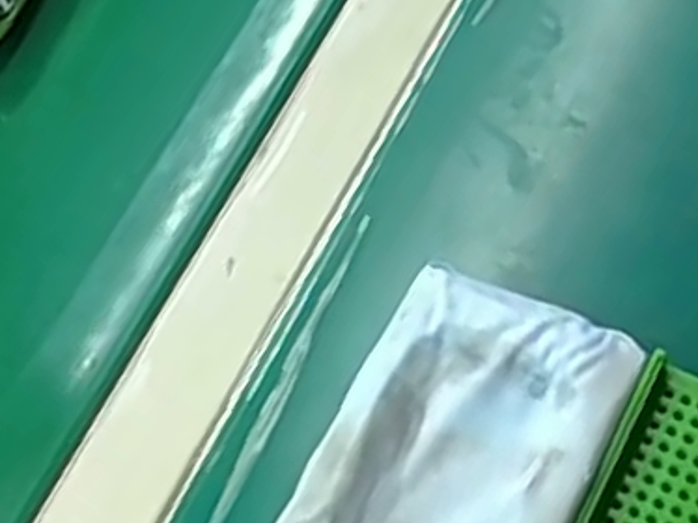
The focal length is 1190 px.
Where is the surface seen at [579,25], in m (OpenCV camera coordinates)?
(0.090, -0.092, 0.466)

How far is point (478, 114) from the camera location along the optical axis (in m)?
0.46

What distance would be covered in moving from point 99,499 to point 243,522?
0.173 ft

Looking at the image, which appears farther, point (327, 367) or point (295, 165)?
point (295, 165)

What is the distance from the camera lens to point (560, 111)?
450 millimetres

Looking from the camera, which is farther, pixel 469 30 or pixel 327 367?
pixel 469 30

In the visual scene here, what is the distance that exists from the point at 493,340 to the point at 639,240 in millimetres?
73

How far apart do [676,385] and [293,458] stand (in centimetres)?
12.9

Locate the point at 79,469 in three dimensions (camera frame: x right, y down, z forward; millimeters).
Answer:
(-93, 72, 416)

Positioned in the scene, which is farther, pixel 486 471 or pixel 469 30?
pixel 469 30

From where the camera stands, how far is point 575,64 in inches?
17.95

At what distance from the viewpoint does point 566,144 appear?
44.2 cm

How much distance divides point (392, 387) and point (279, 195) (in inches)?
4.28

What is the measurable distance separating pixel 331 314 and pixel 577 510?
11.6cm

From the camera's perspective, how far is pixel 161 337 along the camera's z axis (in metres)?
0.43

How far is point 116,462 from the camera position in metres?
0.41

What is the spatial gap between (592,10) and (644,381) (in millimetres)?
165

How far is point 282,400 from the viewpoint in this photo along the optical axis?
412 millimetres

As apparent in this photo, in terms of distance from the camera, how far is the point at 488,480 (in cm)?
37.2

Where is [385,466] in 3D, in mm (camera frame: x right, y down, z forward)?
(12, 65, 378)

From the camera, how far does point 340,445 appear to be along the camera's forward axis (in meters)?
0.37
